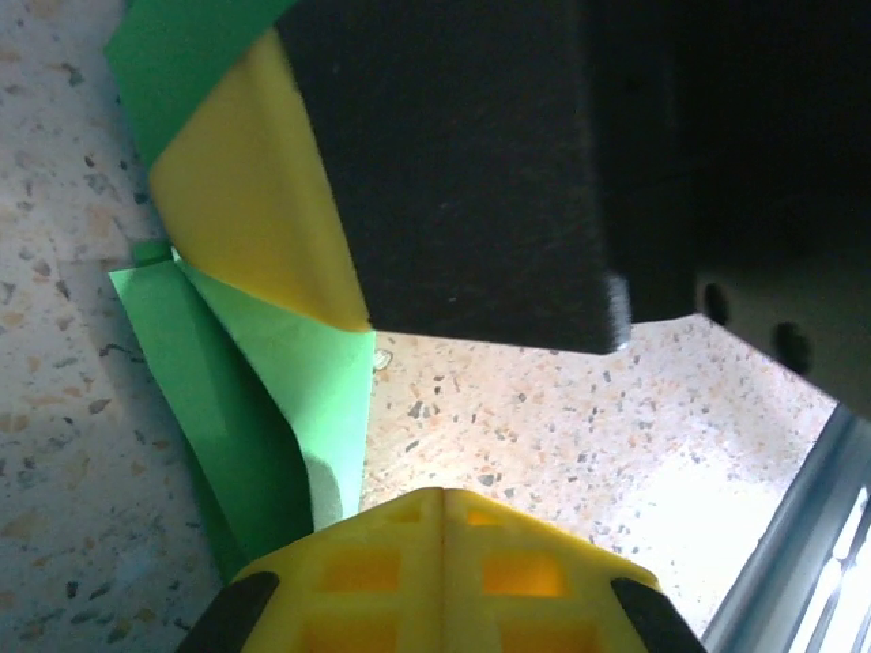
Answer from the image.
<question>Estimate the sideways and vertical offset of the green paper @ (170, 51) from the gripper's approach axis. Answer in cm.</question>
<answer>3.5 cm to the left; 7.4 cm up</answer>
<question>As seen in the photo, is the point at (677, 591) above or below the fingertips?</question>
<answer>below</answer>
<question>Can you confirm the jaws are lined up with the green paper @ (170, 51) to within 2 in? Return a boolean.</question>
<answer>false</answer>
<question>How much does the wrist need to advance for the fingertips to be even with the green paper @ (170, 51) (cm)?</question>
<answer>~0.8 cm</answer>
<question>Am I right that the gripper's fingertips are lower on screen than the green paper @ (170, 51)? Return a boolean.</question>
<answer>true</answer>
